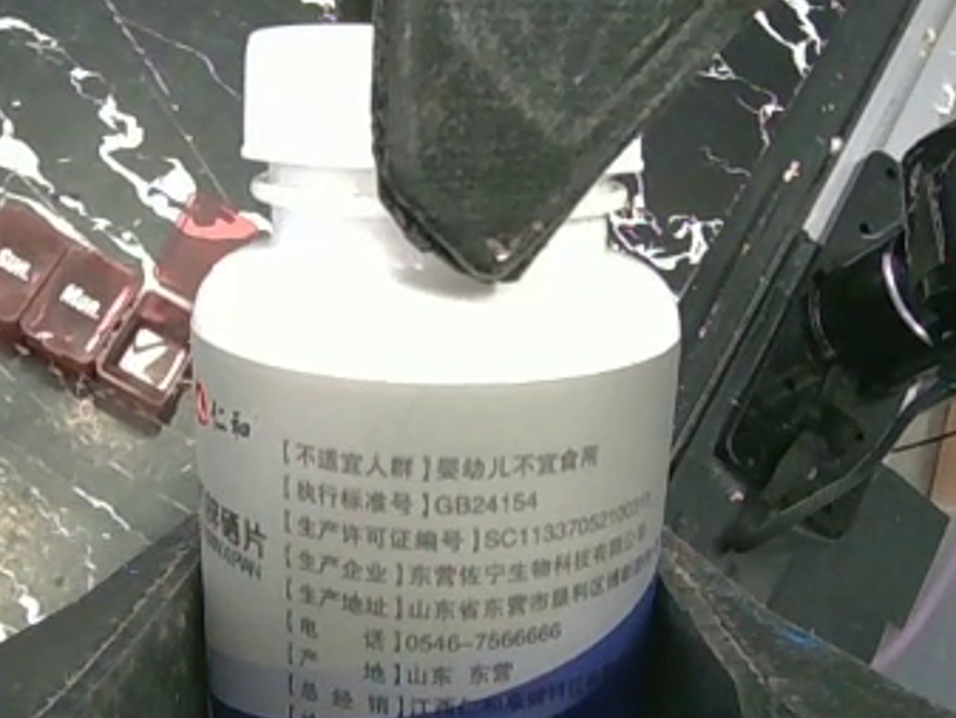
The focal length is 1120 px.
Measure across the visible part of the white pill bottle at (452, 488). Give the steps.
Real span ≈ 4.6 cm
Opposite edges: (200, 466), (661, 507)
Span in the image = sqrt((661 - 200)^2 + (507 - 466)^2) = 463 px
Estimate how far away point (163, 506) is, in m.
0.405
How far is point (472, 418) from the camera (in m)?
0.096
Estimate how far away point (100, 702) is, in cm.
8.9
